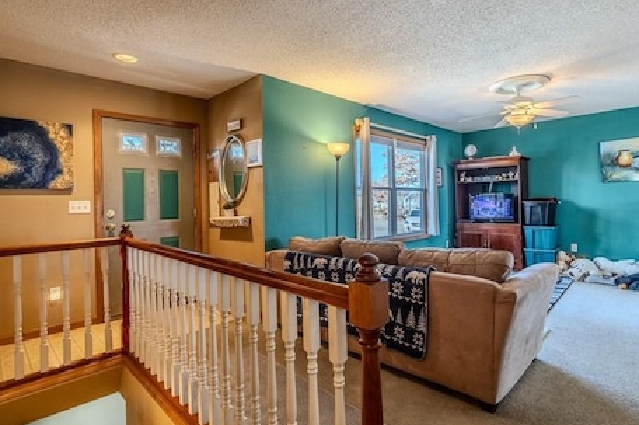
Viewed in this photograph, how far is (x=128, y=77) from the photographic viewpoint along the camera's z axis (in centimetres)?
354

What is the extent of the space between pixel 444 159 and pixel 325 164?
3.01m

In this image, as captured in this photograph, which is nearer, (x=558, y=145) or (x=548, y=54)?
(x=548, y=54)

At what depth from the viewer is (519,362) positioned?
212 cm

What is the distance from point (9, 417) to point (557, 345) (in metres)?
3.77

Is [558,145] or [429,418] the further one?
[558,145]

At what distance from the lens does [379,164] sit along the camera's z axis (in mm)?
4962

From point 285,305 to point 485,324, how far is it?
4.04ft

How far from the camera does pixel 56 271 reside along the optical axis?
3.34m

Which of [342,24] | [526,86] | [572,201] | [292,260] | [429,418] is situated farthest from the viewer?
[572,201]

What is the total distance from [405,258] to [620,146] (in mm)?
4686

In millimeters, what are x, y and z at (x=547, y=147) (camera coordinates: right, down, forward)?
(3780, -1075, 5532)

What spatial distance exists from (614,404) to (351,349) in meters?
1.61

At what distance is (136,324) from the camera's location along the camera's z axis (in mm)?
2577

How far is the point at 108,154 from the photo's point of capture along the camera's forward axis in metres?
3.61

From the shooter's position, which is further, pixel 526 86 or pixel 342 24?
pixel 526 86

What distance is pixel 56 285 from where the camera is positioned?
3341mm

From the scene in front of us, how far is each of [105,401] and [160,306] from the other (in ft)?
6.23

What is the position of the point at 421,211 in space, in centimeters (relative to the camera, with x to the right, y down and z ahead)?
(165, -4, 557)

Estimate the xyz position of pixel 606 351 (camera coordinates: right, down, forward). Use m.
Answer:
(2.18, 1.04, 2.57)

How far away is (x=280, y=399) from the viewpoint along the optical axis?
2.19m

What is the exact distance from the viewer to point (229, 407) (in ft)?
5.31

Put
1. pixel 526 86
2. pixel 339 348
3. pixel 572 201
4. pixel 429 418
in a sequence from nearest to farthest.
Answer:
pixel 339 348 < pixel 429 418 < pixel 526 86 < pixel 572 201
